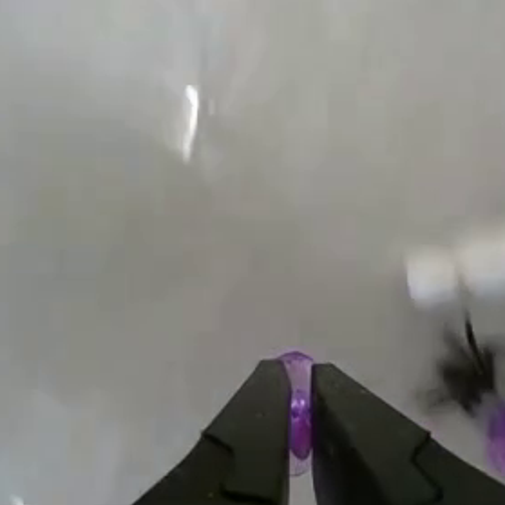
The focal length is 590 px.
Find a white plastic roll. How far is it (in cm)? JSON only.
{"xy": [431, 272], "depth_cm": 13.9}
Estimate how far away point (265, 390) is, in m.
0.092
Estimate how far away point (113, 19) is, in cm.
11.8
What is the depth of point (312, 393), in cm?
9.2
